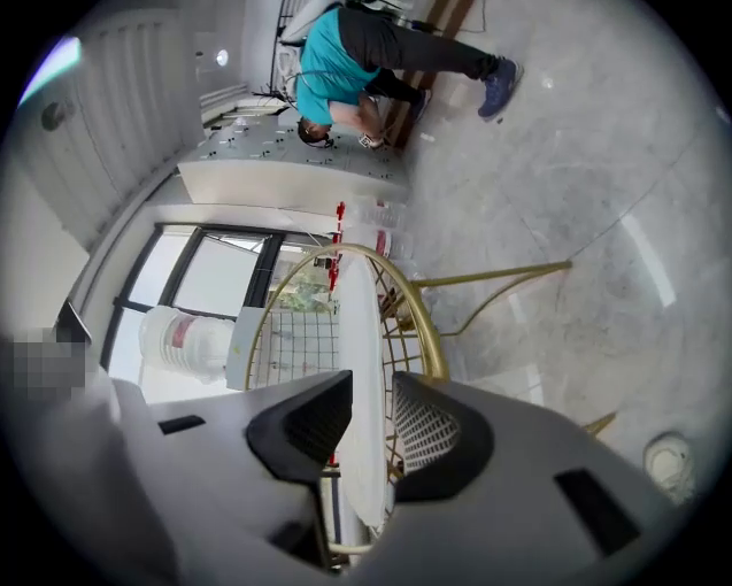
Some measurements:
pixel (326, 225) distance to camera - 1.43 m
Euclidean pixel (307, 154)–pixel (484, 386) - 1.63 m
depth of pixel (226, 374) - 0.45 m
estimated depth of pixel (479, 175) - 0.54 m
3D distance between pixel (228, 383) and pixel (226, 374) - 0.03 m
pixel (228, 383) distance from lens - 0.44 m
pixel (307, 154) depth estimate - 1.01 m
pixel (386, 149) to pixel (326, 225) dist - 0.92 m
